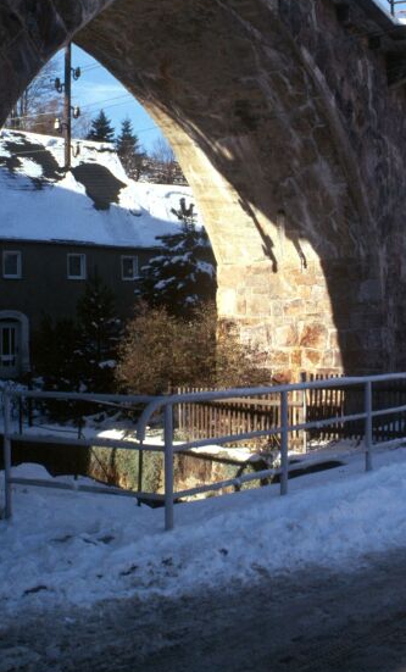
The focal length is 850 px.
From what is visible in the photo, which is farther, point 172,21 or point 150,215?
point 150,215

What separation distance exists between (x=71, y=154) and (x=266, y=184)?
21.3 m

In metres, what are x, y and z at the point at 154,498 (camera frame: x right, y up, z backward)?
(-0.38, -1.28, -6.77)

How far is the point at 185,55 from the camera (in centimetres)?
1333

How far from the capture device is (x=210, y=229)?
17.6m

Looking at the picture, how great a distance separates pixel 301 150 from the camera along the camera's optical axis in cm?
1508

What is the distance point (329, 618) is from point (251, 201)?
41.0 ft

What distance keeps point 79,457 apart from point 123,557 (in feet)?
35.2

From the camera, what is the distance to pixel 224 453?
13368 mm

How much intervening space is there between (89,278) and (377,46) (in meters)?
11.2

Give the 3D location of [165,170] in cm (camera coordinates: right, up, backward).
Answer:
(-237, 1044, -5369)

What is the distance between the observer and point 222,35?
1268 centimetres

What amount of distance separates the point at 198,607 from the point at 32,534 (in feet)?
5.83

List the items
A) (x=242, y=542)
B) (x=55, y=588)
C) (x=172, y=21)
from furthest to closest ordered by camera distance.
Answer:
(x=172, y=21) > (x=242, y=542) > (x=55, y=588)

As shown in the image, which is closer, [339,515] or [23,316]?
[339,515]

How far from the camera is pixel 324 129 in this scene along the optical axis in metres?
14.6

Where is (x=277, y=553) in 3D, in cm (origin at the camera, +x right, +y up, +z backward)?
(53, -154, -604)

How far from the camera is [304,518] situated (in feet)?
21.8

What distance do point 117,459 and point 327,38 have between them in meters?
8.26

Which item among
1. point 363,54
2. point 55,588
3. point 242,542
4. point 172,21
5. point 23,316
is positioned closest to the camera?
point 55,588

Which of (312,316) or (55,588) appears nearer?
(55,588)

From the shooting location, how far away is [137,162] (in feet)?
175

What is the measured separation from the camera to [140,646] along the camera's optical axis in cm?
441
